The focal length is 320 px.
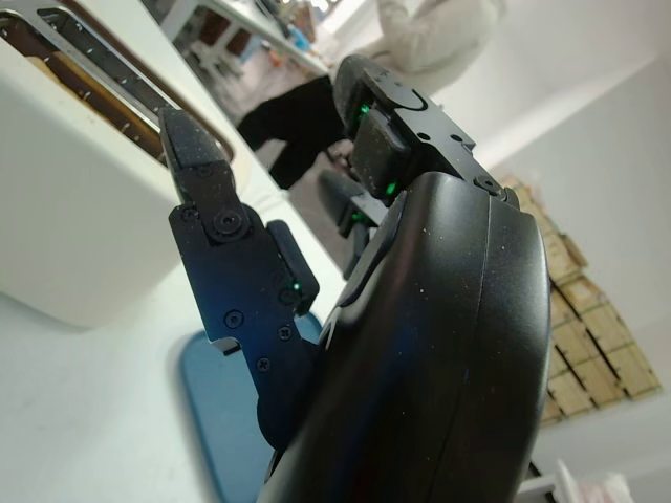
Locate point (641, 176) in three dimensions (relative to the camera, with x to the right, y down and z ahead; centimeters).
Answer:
(232.8, -52.8, 228.5)

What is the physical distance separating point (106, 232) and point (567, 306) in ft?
10.743

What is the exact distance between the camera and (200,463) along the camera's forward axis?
25.1cm

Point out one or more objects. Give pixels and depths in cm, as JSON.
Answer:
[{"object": "toaster", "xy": [73, 189], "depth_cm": 16.2}]

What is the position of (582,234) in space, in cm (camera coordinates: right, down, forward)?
(204.2, -10.9, 250.6)

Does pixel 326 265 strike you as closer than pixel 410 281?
No

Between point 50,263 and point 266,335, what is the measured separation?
199 mm

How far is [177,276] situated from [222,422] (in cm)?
15.7

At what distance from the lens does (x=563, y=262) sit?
2.585 metres

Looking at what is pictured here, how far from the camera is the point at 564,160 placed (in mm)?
2454

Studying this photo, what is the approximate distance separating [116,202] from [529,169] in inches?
119.24

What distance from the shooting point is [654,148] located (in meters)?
2.217

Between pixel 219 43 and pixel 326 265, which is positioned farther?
pixel 219 43

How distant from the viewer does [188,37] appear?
290.3 centimetres

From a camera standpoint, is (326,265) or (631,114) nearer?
(326,265)

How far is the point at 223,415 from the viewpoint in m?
0.290

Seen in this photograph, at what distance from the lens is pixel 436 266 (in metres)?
0.064

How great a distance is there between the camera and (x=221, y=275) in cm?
7.4
